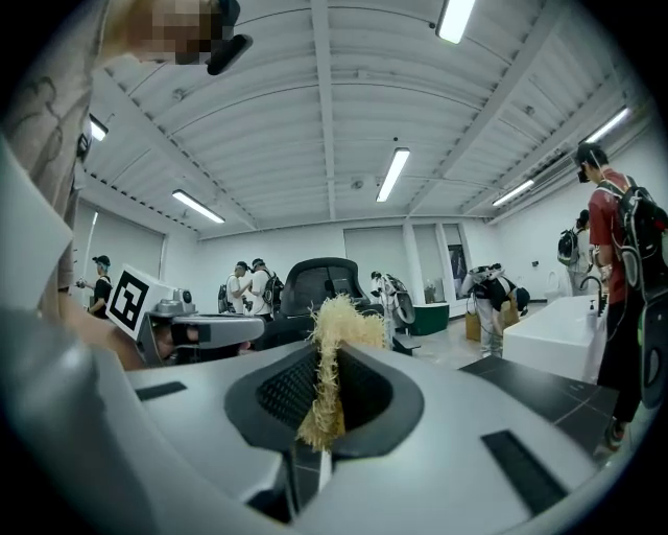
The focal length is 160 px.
[request] Need the farther of the point at [469, 339] and the point at [435, 278] from the camera.
[reply] Looks like the point at [435, 278].
[request] What depth does the camera see the point at [420, 306] at?
[reply] That's 2.8 meters.
[request] Where along the depth axis is the point at [436, 182], counting from the camera?
[reply] Somewhere near 2.4 meters.
[request] Please identify which of the point at [270, 370] and the point at [450, 186] is nearest the camera.
[reply] The point at [270, 370] is closest.
[request] How far back from the lens is the point at [297, 187]?
[reply] Maybe 2.6 meters.
